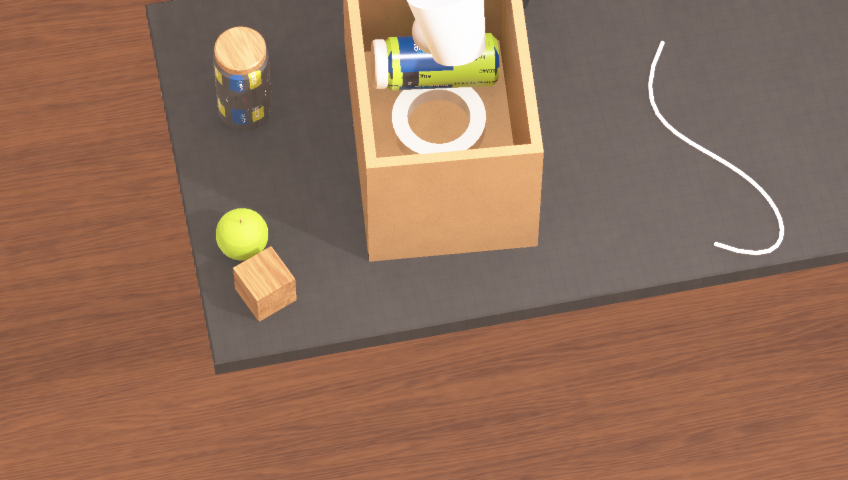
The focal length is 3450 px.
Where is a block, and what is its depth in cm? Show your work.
Location: (265, 283)
Edge pixels: (250, 258), (279, 309)
Apparent size = sqrt((279 - 250)**2 + (309 - 258)**2) = 59 px
Real size ~ 7.0 cm
Distance = focal length * real size / apparent size = 3450 * 7.0 / 59 = 409.3 cm
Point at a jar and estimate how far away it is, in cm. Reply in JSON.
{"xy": [423, 71], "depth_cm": 408.8}
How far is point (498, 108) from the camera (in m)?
4.155
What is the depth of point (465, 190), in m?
3.932
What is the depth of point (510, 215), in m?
3.995
